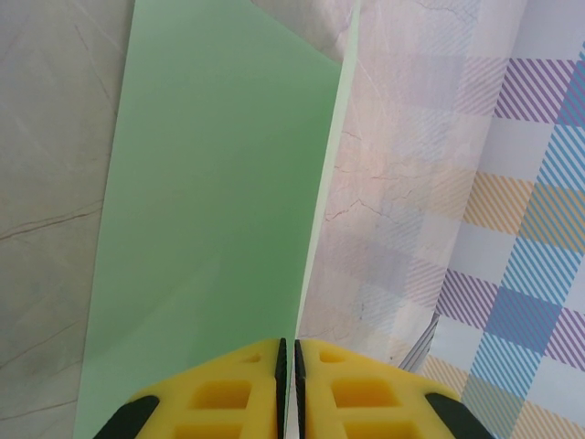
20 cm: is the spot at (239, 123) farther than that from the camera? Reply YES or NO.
NO
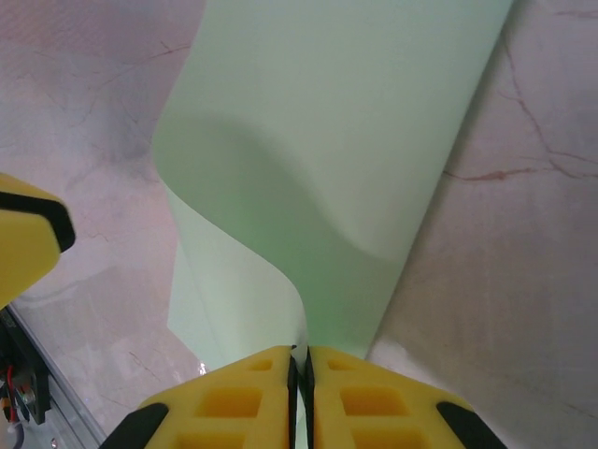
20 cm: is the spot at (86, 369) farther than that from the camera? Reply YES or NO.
YES
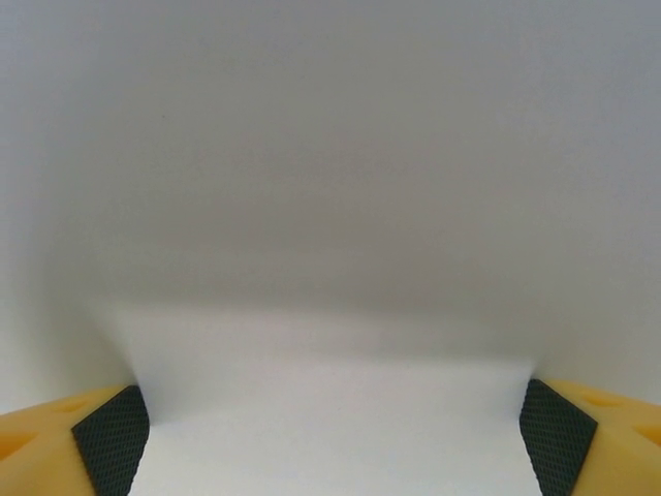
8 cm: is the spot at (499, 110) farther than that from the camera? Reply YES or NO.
NO
